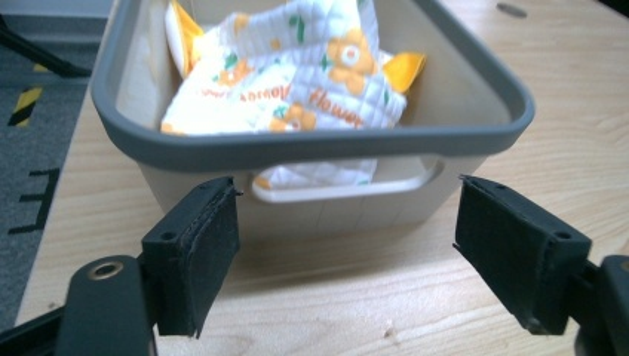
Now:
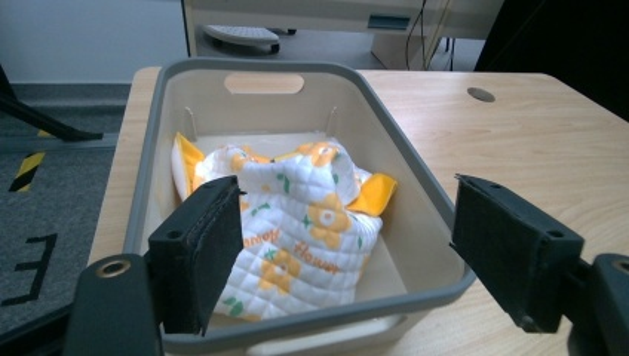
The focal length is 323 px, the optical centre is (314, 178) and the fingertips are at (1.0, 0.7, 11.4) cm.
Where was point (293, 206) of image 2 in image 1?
[308, 53]
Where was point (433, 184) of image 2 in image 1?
[476, 46]
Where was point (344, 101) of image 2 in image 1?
out of view
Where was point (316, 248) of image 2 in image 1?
[336, 93]
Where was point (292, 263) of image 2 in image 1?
[307, 117]
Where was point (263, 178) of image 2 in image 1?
[273, 28]
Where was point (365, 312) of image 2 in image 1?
[397, 140]
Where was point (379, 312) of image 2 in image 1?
[412, 145]
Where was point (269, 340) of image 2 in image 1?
[280, 164]
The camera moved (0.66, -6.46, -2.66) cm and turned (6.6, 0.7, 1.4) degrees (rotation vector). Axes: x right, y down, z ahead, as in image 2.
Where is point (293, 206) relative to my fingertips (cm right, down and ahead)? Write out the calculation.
In image 1: (308, 53)
Lens distortion: small
Without the rotation = (308, 53) rotated by (-6.6, -0.7, -1.4) degrees = (302, 94)
Shift in y = 94 - 206 = -112 px
Pixels from centre = 94 - 178 = -84 px
Depth = (focal length × move down - pixels from centre × move ahead) / shift = (323 × (-6.46) - (-84) × (-2.66)) / (-112) = (-2086.58 - 223.44) / (-112) = -2310.02 / (-112) = 20.6 cm
Right of the camera = (x - centre x) × depth / focal length = (293 - 314) × 20.6 / 323 = -1.3 cm
Down from the camera = (y - centre y) × depth / focal length = (206 - 178) × 20.6 / 323 = 1.8 cm
From the fingertips = (right, down, depth) - fingertips = (-1.3, 1.8, 20.6) - (1.0, 0.7, 11.4) = (-2.3, 1.1, 9.2) cm
Between the fingers? no
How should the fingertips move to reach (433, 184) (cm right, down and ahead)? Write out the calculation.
In image 1: (476, 46)
Lens distortion: small
Without the rotation = (476, 46) rotated by (-6.6, -0.7, -1.4) degrees = (462, 85)
Shift in y = 85 - 184 = -99 px
Pixels from centre = 85 - 178 = -93 px
Depth = (focal length × move down - pixels from centre × move ahead) / shift = (323 × (-6.46) - (-93) × (-2.66)) / (-99) = (-2086.58 - 247.38) / (-99) = -2333.96 / (-99) = 23.6 cm
Right of the camera = (x - centre x) × depth / focal length = (433 - 314) × 23.6 / 323 = 8.7 cm
Down from the camera = (y - centre y) × depth / focal length = (184 - 178) × 23.6 / 323 = 0.4 cm
From the fingertips = (right, down, depth) - fingertips = (8.7, 0.4, 23.6) - (1.0, 0.7, 11.4) = (7.7, -0.3, 12.2) cm
Between the fingers? no
